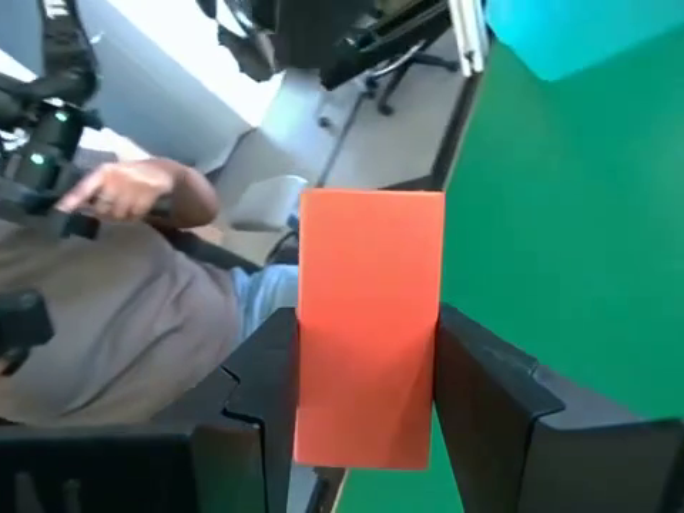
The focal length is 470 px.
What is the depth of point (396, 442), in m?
0.100
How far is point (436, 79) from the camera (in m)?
2.066
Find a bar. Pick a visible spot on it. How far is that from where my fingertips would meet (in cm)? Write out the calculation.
Where the fingertips would meet: at (374, 331), depth ~ 10.9 cm
Bar: at (366, 327), depth ~ 9.9 cm
Ahead = object depth - fingertip depth = 9.9 - 10.9 = -1.0 cm
Right of the fingertips ~ -0.3 cm
Down from the fingertips ~ -0.3 cm
Distance = sqrt(ahead**2 + right**2 + down**2) = sqrt((-1.0)**2 + (-0.3)**2 + (-0.3)**2) = 1.1 cm
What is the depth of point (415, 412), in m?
0.100
